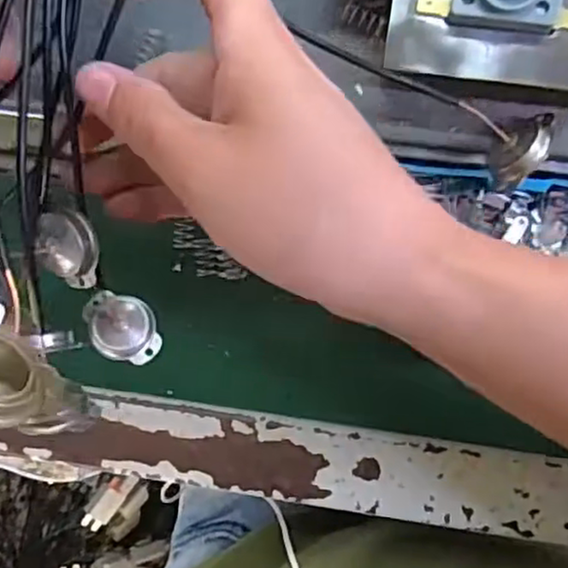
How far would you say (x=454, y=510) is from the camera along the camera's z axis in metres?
0.311

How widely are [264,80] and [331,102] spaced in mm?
20

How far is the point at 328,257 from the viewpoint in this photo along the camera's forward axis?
18.2cm

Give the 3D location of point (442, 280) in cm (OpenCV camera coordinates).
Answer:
(4.2, -0.1, 17.9)

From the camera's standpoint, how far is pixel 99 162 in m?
0.243

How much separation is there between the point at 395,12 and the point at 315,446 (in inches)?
7.59

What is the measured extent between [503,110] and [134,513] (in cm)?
69.2

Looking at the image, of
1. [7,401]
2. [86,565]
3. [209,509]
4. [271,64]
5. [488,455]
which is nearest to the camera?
[7,401]

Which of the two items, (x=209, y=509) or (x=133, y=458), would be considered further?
(x=209, y=509)

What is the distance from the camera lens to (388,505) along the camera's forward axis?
31.5cm

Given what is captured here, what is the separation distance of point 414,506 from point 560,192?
0.514 ft

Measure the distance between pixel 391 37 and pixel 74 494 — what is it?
74.1 cm

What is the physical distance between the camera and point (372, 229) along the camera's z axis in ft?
0.588

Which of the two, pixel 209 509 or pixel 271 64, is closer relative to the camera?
pixel 271 64

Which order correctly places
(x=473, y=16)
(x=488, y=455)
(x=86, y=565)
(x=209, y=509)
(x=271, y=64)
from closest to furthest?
(x=271, y=64), (x=473, y=16), (x=488, y=455), (x=209, y=509), (x=86, y=565)

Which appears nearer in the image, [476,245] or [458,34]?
[476,245]

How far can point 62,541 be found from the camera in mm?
781

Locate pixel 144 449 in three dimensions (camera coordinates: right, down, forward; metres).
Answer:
(-0.068, 0.081, 0.331)

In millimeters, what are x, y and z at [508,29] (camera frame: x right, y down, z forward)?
(82, -93, 243)

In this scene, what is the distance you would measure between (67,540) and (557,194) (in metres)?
0.704

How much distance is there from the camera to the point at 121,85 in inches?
8.23

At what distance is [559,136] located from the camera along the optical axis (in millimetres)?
269

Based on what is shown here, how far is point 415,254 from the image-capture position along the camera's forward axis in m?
0.180
